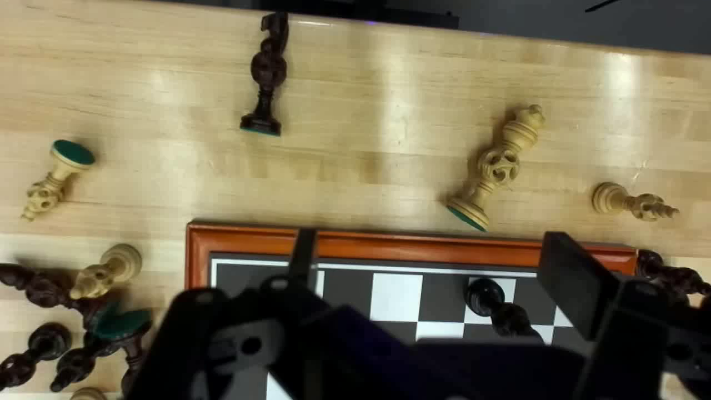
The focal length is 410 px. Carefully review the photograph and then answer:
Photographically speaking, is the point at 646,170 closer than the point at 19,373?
No

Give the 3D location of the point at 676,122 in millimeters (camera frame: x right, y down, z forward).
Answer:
(279, -69, 356)

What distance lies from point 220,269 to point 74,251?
0.371 ft

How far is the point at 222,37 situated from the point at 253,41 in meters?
0.023

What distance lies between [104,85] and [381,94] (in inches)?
8.10

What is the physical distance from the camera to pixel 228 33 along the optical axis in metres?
0.303

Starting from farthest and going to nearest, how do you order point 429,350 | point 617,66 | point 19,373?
point 617,66, point 19,373, point 429,350

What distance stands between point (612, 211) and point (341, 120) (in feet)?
0.795

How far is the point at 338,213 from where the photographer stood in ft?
1.100

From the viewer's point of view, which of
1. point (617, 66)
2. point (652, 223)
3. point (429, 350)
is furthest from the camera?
point (652, 223)

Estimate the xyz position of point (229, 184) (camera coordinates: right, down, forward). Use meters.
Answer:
(-0.101, -0.014, 0.321)

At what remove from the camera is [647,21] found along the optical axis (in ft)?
3.806

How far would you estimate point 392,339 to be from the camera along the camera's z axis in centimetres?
8.7

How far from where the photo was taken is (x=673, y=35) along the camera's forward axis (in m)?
1.173

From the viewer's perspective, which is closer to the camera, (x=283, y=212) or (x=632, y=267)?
(x=283, y=212)

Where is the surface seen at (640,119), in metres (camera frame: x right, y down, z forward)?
(0.245, -0.071, 0.352)

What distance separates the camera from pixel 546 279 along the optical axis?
0.511ft

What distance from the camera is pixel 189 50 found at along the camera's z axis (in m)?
0.301

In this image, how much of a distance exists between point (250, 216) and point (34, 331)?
7.43 inches

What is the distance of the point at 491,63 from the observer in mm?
331

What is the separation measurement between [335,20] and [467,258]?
21.6 centimetres

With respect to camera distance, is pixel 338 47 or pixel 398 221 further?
pixel 398 221

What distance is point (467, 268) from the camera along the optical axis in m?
0.335
